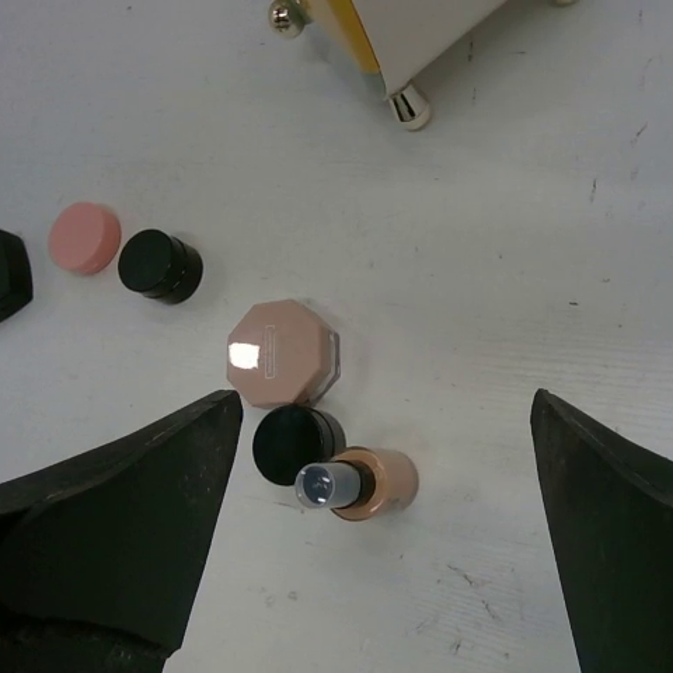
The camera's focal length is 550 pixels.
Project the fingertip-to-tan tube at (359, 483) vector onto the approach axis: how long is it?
Around 1.1 inches forward.
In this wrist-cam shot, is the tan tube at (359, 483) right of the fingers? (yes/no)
no
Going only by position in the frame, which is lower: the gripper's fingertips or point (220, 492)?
In the frame, point (220, 492) appears lower than the gripper's fingertips.
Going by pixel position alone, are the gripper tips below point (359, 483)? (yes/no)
No.
